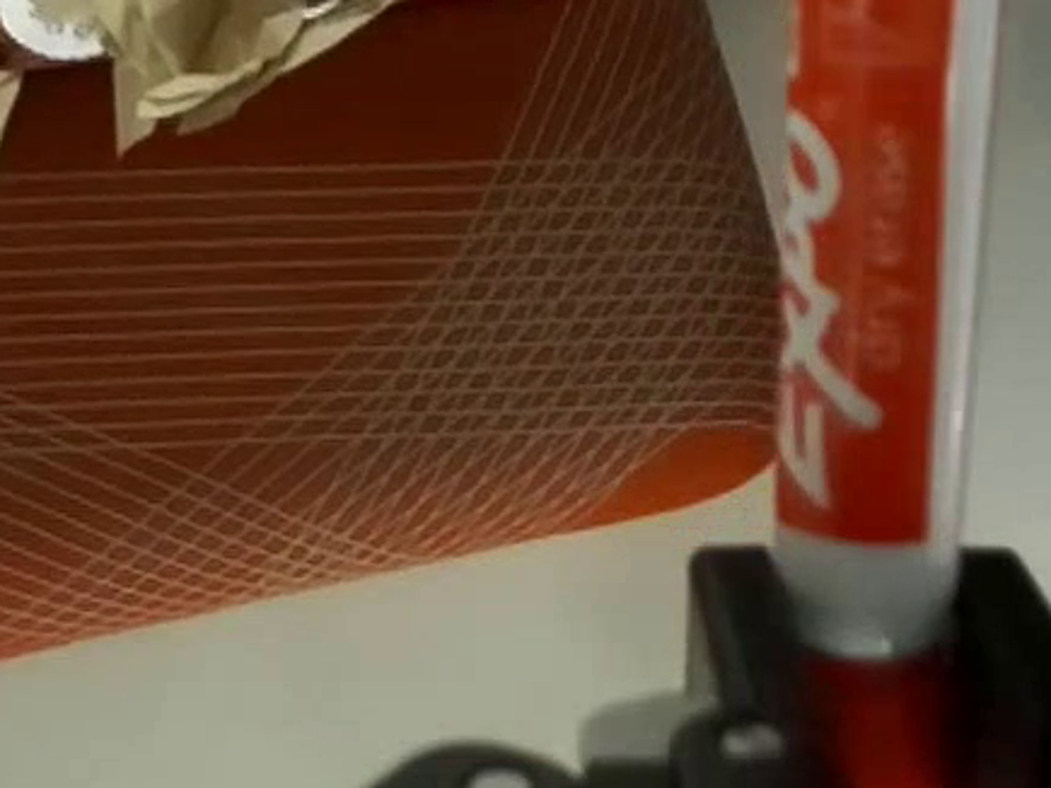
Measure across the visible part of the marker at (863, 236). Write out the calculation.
Physical span ≈ 1.7 cm
Edges: (781, 234), (976, 240)
Apparent span = √((976 - 781)² + (240 - 234)²) = 195 px
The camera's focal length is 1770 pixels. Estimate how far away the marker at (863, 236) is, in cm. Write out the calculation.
Depth = focal length × physical span / apparent span = 1770 × 1.7 / 195 = 15.4 cm
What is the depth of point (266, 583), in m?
1.149
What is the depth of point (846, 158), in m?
0.148
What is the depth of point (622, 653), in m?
1.232
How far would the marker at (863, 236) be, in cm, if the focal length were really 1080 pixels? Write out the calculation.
Depth = focal length × physical span / apparent span = 1080 × 1.7 / 195 = 9.4 cm
